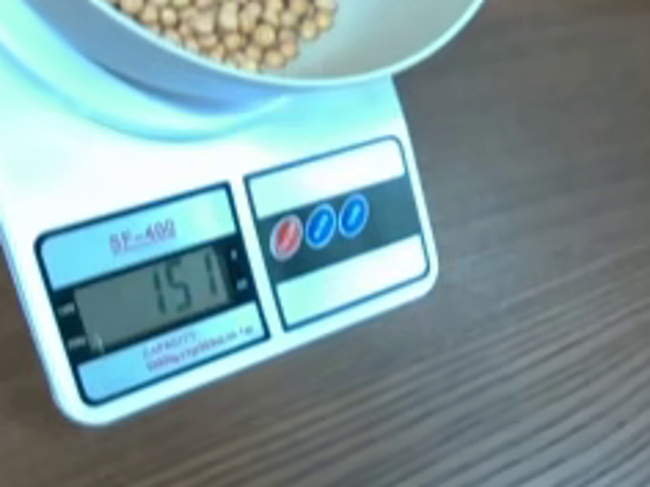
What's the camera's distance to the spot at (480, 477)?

Roughly 35.8 cm.

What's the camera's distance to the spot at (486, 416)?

Roughly 36.4 cm.

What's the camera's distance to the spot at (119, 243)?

Roughly 27.9 cm.

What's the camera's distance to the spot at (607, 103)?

Roughly 42.4 cm.

